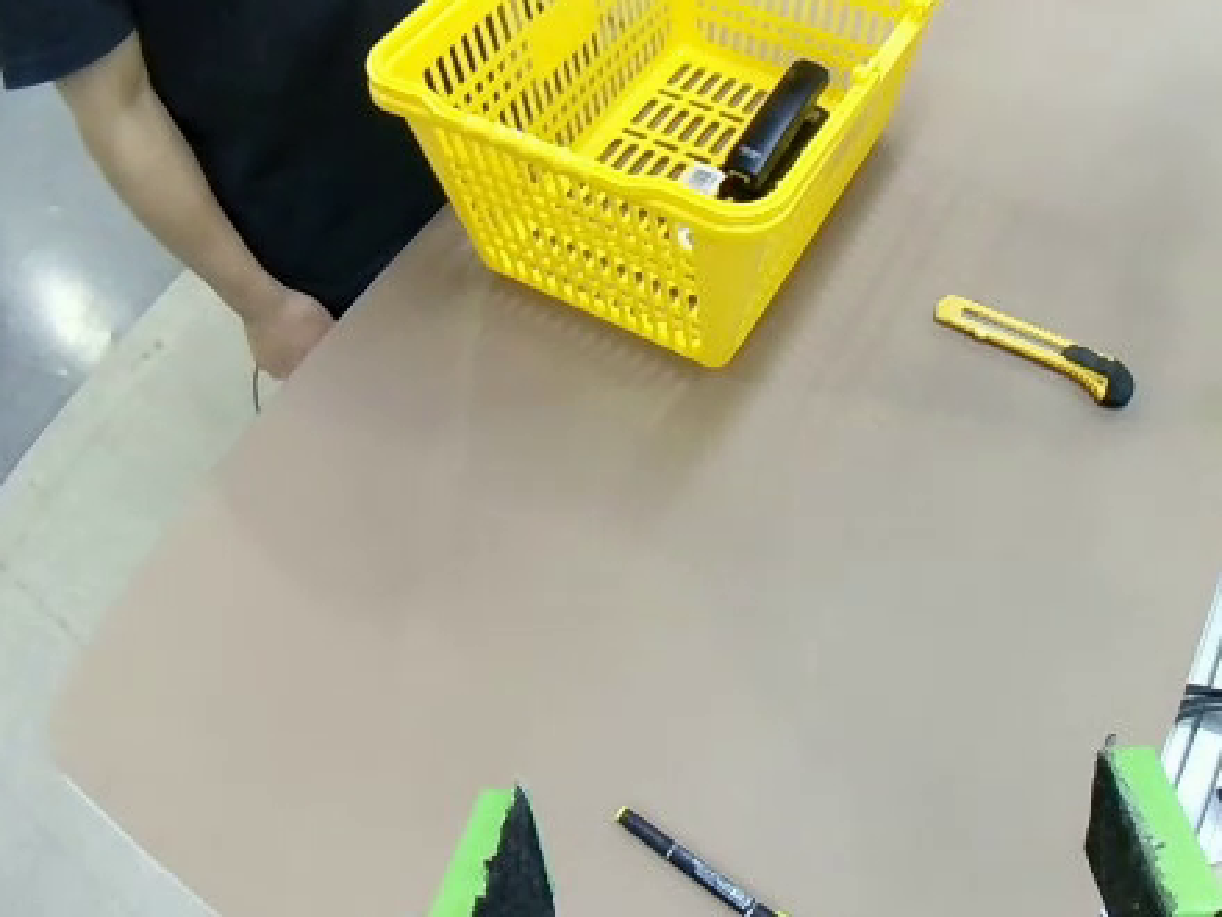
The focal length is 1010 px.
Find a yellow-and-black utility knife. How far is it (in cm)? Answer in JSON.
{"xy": [1078, 362], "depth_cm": 65.0}
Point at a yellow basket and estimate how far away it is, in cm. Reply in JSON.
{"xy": [598, 56], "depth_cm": 68.5}
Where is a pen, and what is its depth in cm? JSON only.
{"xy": [734, 896], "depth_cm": 48.5}
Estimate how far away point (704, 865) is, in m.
0.492
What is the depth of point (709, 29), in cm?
75.9
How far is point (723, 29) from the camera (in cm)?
75.3
